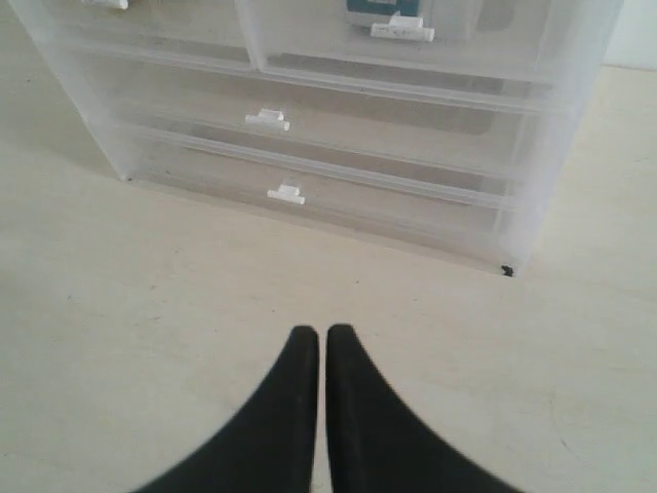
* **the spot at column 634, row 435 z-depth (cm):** 29
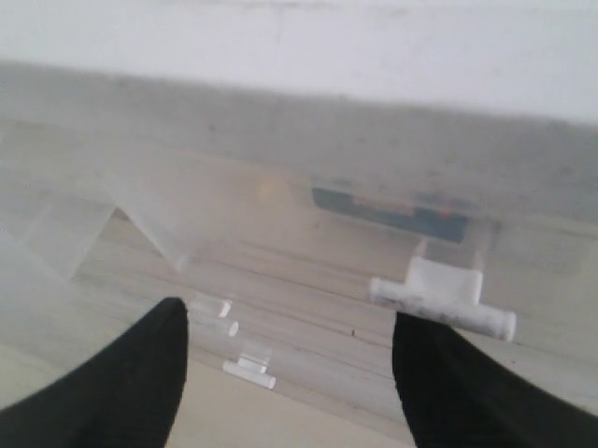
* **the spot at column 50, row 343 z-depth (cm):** 32
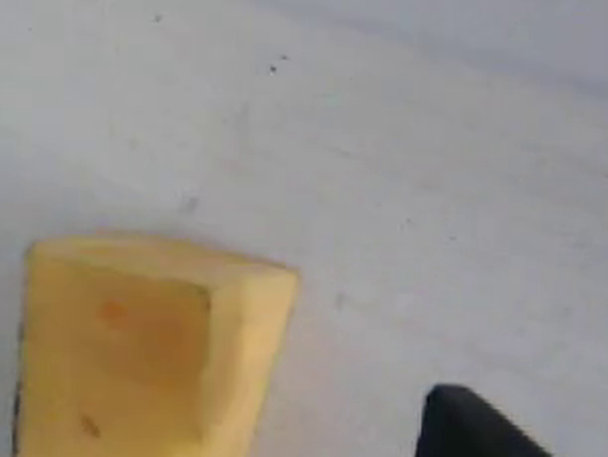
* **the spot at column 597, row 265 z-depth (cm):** 18
